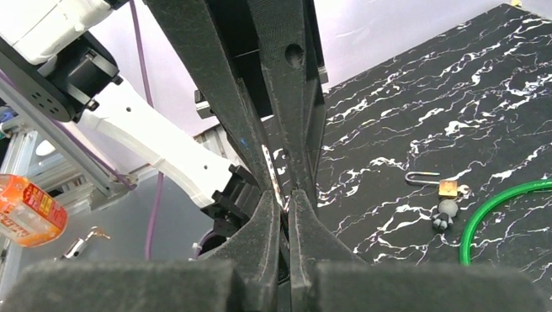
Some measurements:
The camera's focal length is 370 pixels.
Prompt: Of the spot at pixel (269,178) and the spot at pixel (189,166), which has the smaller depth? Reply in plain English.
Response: Of the spot at pixel (269,178) and the spot at pixel (189,166), the shallower in depth is the spot at pixel (269,178).

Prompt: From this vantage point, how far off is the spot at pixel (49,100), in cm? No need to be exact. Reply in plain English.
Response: The spot at pixel (49,100) is at a depth of 42 cm.

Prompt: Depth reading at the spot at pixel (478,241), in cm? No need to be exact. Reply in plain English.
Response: By my estimate, the spot at pixel (478,241) is 49 cm from the camera.

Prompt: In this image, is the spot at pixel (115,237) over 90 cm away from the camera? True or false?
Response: false

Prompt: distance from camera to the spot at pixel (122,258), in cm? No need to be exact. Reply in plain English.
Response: In this image, the depth of the spot at pixel (122,258) is roughly 67 cm.

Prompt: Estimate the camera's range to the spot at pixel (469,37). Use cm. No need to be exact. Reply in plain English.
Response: The spot at pixel (469,37) has a depth from the camera of 79 cm.

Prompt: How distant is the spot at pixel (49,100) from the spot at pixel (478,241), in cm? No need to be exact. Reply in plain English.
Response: The distance of the spot at pixel (478,241) from the spot at pixel (49,100) is about 57 cm.

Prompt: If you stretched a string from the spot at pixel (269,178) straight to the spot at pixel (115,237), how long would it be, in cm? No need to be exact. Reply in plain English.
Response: The Euclidean distance from the spot at pixel (269,178) to the spot at pixel (115,237) measures 64 cm.

